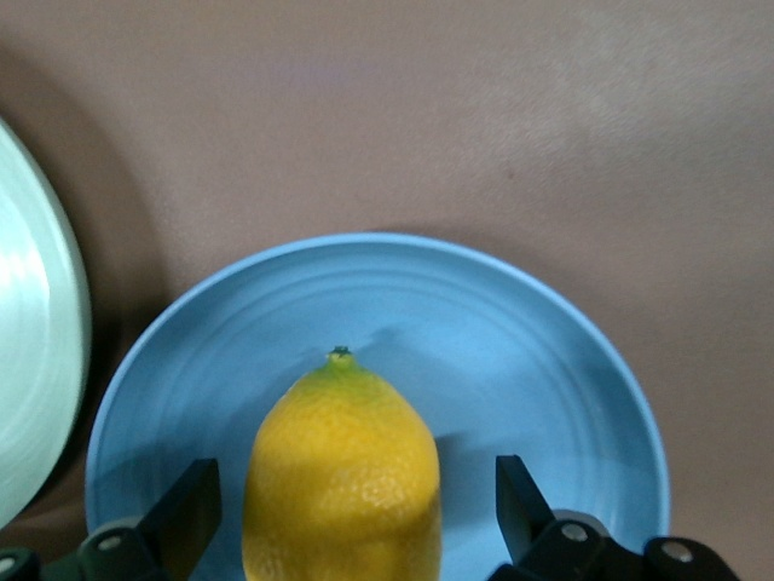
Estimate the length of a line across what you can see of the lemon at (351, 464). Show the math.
Actual size ≈ 5.4 cm
Edges: (249, 464), (439, 464)
Apparent size = 439 − 249 = 190 px
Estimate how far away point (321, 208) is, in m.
0.17
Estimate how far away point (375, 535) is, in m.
0.12
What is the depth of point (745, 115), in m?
0.16
